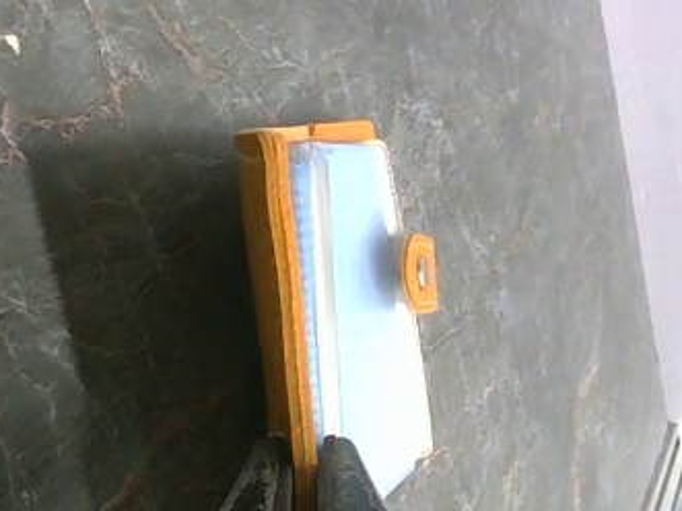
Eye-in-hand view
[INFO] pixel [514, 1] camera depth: 477 millimeters
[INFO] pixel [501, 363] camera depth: 368 millimeters
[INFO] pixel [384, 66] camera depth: 306 millimeters
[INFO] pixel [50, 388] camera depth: 150 millimeters
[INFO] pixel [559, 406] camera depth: 443 millimeters
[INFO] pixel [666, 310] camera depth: 771 millimeters
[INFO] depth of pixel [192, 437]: 182 millimeters
